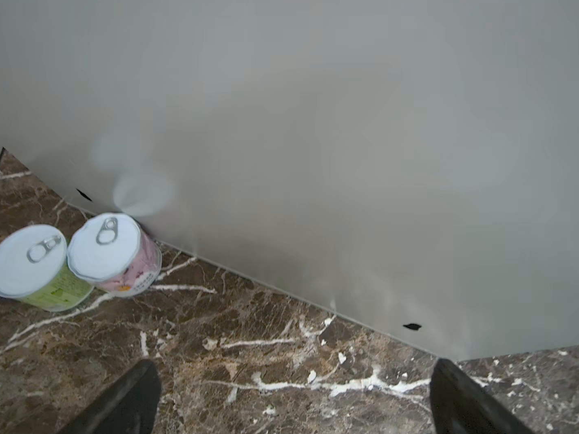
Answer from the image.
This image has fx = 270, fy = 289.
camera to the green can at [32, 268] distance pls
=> Approximately 287 mm
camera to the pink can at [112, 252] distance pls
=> Approximately 299 mm
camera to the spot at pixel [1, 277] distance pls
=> Approximately 281 mm
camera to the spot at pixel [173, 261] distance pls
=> Approximately 358 mm
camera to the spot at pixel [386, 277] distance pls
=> Approximately 204 mm
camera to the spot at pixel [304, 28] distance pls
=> Approximately 90 mm
